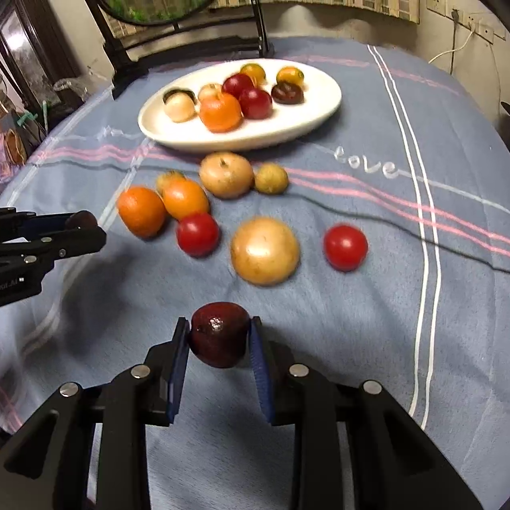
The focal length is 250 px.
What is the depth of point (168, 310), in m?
0.175
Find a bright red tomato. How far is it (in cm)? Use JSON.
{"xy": [345, 243], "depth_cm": 14.2}
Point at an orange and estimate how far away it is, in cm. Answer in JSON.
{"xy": [140, 207], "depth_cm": 18.6}
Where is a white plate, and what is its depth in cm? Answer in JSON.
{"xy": [327, 96], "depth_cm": 22.4}
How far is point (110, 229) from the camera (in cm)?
23.1
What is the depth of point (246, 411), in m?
0.130
